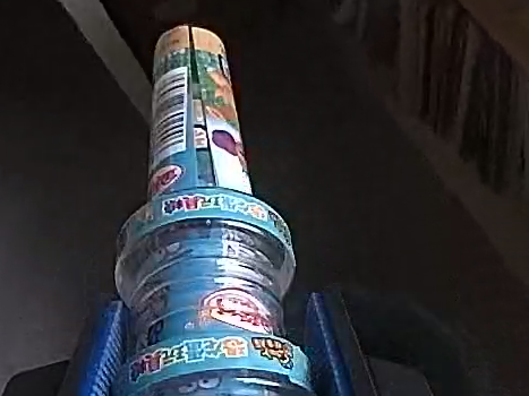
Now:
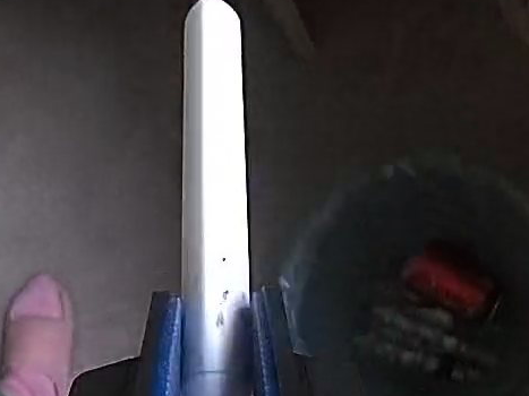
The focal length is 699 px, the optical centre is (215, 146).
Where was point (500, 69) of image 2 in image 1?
[395, 175]
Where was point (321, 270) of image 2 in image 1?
out of view
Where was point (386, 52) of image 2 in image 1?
[281, 171]
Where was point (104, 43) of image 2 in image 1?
[1, 182]
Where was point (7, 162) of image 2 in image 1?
out of view
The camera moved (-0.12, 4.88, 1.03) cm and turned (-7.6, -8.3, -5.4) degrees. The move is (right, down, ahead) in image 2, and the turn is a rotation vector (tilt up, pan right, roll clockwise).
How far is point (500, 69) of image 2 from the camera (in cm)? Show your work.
Match in image 1: (395, 175)
Lens distortion: too large to triangulate
Depth ≈ 83.3 cm
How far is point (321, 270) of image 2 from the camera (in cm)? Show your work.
Match in image 1: out of view, so can't triangulate
Depth ≈ 62.1 cm
